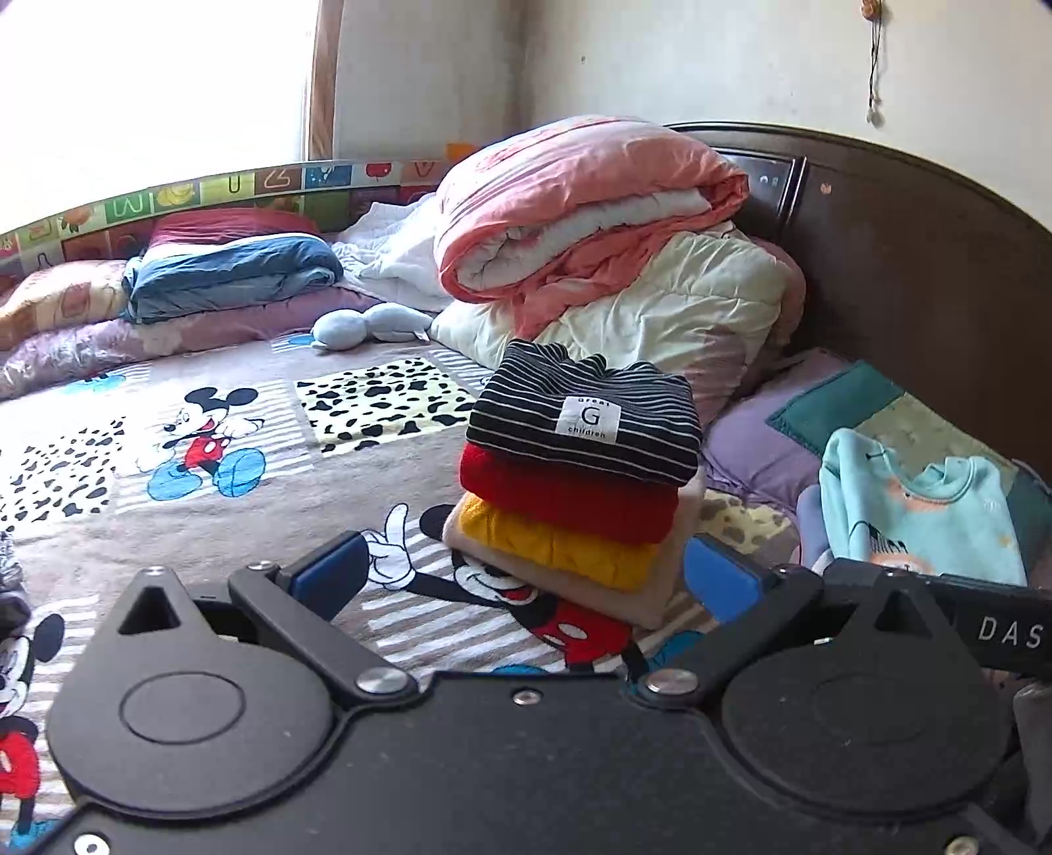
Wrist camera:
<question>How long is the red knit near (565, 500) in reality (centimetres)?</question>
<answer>18.6</answer>
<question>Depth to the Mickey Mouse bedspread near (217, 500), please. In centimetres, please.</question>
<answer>52.0</answer>
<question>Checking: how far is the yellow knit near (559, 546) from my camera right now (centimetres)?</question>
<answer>42.1</answer>
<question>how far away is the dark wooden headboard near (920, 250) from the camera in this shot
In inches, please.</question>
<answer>24.4</answer>
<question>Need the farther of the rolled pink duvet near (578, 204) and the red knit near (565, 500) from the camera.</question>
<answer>rolled pink duvet</answer>
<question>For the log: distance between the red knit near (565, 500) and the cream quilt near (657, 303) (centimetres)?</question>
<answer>46.8</answer>
